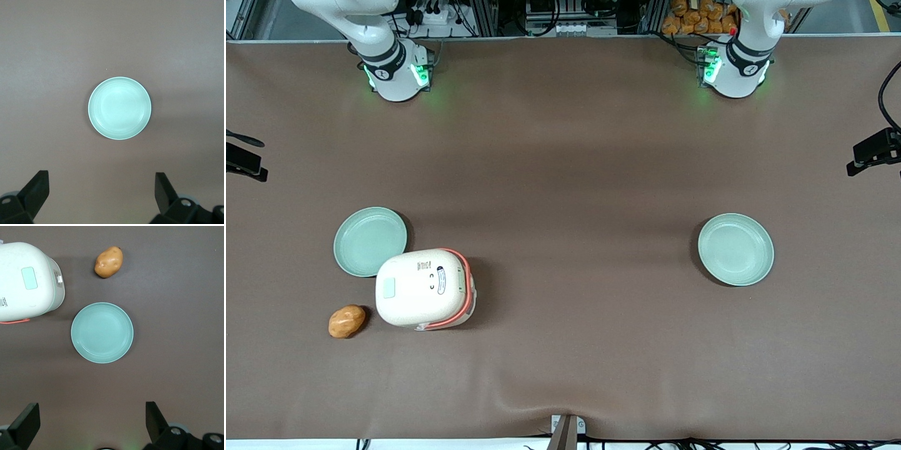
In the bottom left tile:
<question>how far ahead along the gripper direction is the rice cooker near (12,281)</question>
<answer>24.7 cm</answer>
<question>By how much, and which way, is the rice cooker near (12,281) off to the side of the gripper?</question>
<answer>19.1 cm to the left</answer>
